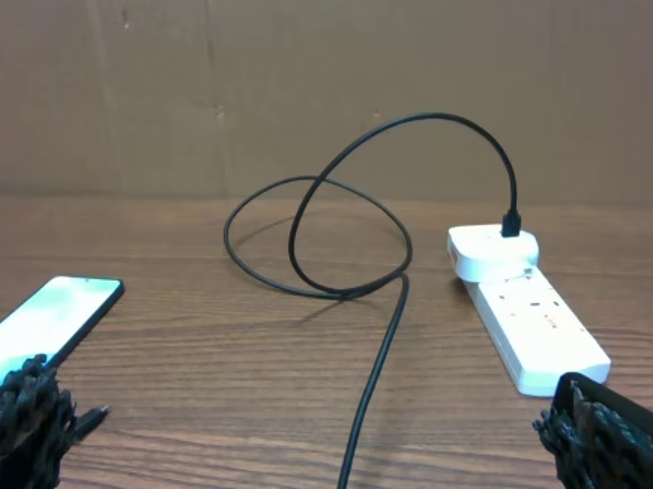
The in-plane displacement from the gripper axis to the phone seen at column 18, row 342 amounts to 234 millimeters to the left and 175 millimeters down.
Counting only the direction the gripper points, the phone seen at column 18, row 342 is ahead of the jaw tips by 229 millimeters.
